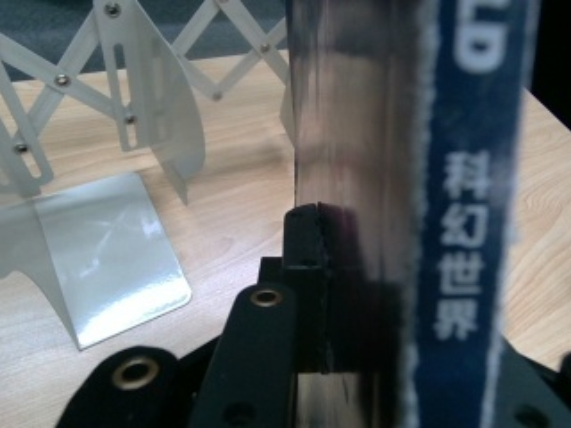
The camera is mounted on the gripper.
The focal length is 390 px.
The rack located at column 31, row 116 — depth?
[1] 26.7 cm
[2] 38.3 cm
[1]

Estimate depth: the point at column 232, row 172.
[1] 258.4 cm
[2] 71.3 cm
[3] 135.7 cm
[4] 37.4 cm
[4]

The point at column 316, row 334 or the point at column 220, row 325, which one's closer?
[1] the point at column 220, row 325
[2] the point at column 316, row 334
[2]

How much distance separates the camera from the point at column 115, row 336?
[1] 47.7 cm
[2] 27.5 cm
[2]

